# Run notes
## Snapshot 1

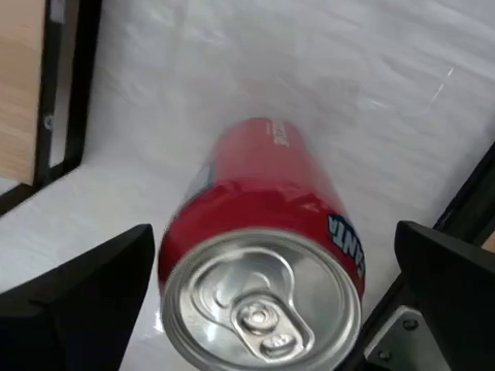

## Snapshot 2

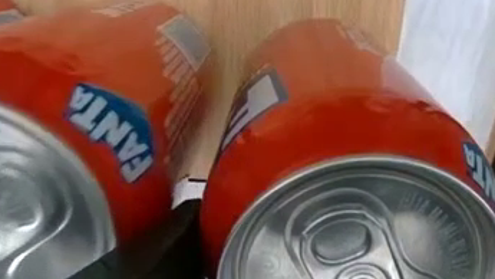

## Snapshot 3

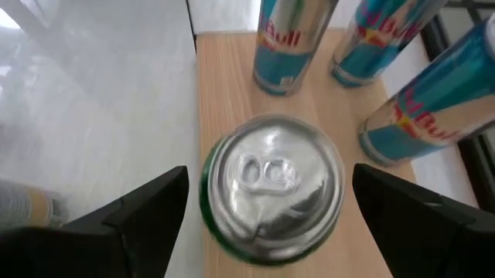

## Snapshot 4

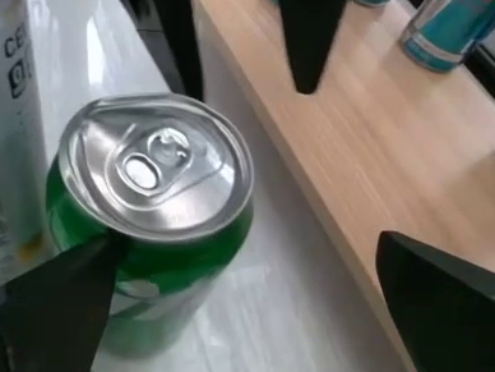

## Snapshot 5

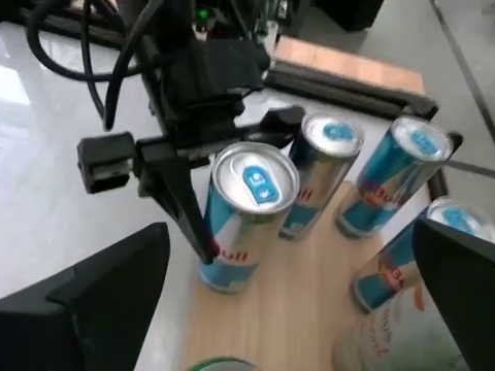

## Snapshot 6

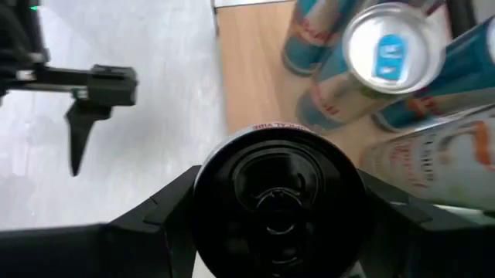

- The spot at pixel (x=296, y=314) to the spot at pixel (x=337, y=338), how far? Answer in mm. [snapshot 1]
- 14 millimetres
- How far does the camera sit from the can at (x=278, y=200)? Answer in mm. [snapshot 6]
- 81 millimetres
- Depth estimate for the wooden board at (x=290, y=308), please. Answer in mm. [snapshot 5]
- 305 millimetres
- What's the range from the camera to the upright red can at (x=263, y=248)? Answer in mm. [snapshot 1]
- 84 millimetres
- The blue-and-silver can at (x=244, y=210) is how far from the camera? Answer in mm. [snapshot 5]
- 202 millimetres
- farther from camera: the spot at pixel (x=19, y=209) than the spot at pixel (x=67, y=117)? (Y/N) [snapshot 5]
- N
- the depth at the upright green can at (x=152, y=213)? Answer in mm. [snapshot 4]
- 104 millimetres
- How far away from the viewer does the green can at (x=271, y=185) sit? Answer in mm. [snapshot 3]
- 95 millimetres
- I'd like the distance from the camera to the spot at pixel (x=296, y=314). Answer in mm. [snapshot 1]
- 89 millimetres
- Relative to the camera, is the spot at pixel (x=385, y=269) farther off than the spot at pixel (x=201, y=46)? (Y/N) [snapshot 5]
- Y
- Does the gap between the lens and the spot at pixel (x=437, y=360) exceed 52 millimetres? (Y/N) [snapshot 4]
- Y
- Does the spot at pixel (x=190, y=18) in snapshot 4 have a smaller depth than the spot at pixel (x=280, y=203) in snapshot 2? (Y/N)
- N
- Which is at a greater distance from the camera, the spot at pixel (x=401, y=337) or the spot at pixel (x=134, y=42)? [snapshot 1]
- the spot at pixel (x=401, y=337)
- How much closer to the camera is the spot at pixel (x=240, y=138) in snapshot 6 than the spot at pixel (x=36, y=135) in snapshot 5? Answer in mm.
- 364 millimetres
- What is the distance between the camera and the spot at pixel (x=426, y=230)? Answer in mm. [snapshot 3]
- 67 millimetres
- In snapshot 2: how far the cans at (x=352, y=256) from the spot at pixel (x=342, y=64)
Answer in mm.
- 48 millimetres
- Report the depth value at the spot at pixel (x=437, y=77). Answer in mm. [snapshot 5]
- 2378 millimetres
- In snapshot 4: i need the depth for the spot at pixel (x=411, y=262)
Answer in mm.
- 94 millimetres
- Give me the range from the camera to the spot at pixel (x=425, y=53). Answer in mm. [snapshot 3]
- 340 millimetres
